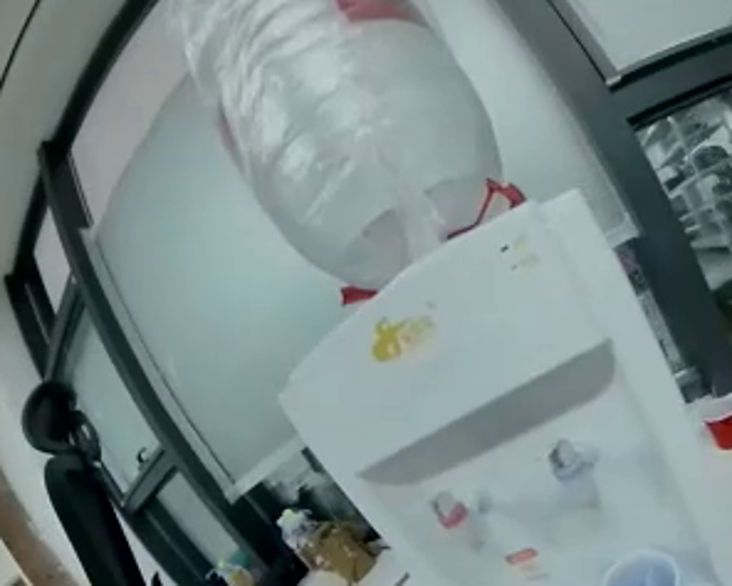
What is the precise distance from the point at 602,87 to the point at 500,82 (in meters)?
0.237

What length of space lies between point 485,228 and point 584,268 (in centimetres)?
7.0

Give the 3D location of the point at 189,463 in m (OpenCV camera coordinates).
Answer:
(-0.727, 0.599, 1.424)

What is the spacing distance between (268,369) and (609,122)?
3.797ft

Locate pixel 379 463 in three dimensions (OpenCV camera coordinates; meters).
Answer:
(0.005, 0.144, 0.310)

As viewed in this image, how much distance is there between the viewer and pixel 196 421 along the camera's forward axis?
4.978 feet

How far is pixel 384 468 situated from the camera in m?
0.317

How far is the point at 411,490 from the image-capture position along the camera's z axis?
0.325 m

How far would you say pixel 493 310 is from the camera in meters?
0.243

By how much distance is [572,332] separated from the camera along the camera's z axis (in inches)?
8.57

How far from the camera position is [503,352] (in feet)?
0.792

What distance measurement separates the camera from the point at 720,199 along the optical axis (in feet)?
2.489

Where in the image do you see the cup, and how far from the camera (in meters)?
(644, 584), 0.192 meters

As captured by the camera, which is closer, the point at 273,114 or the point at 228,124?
the point at 273,114

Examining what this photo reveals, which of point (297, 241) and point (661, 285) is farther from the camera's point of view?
point (661, 285)

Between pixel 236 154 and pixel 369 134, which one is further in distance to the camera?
pixel 236 154

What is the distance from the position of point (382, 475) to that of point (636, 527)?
0.244 m

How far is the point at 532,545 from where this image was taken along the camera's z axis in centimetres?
27.5
